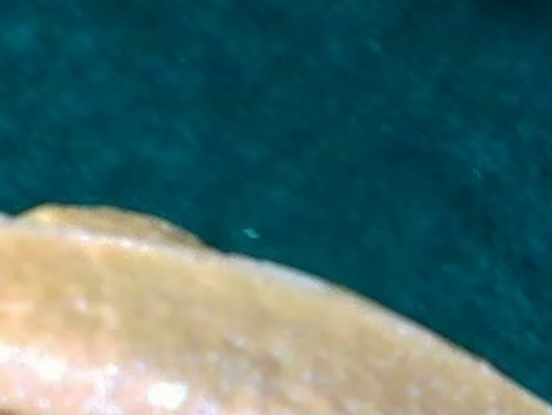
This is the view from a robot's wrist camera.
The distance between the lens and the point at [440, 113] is 32.6 centimeters.
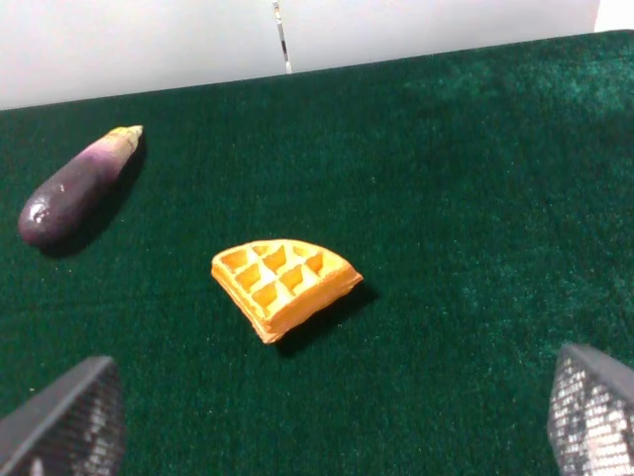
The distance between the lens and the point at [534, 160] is 53.3 centimeters.
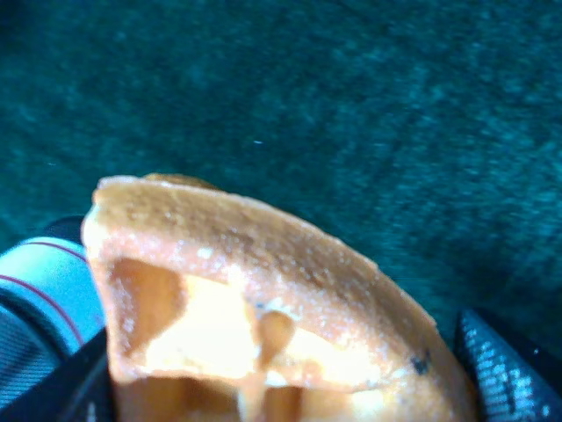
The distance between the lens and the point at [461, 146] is 25.6 centimeters.
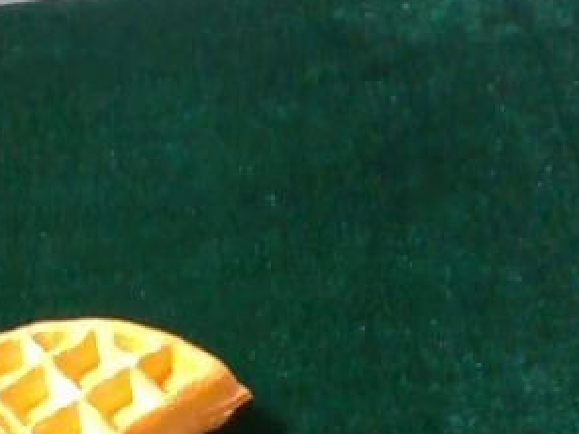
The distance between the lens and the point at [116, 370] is 43.4 centimeters.
